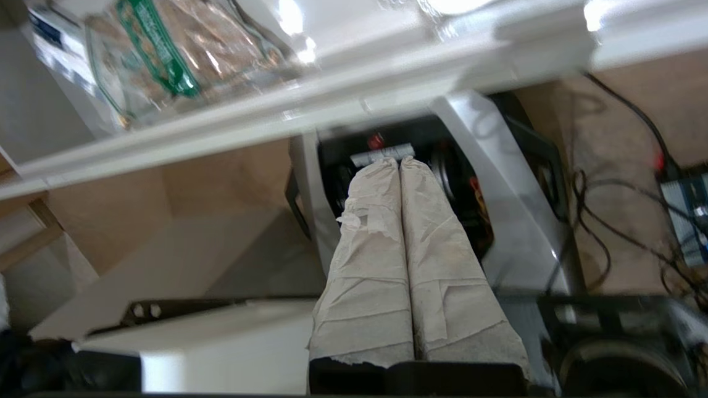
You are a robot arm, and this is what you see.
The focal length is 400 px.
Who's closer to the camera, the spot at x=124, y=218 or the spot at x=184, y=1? The spot at x=184, y=1 is nearer the lens.
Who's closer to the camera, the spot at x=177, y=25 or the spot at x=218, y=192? The spot at x=177, y=25 is nearer the lens.
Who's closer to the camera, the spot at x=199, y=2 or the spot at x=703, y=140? The spot at x=199, y=2 is nearer the lens.
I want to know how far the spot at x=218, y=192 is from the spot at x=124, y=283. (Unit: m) Roughly 0.402 m.
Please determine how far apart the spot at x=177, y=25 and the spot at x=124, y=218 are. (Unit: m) Roughly 1.447 m.
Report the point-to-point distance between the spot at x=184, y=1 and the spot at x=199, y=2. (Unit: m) My estimate is 0.020 m.
